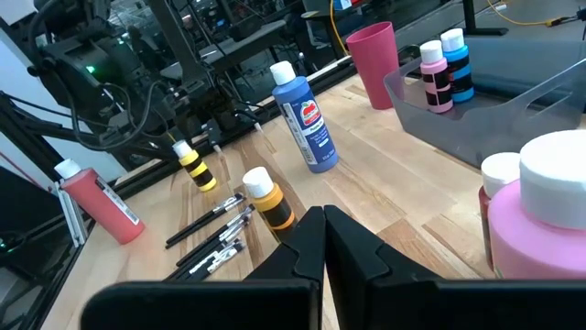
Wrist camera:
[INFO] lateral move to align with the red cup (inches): right: 3.9
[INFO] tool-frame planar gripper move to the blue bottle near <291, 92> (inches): left: 0.9, up: 0.4
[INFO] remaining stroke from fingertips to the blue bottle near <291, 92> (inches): 11.7
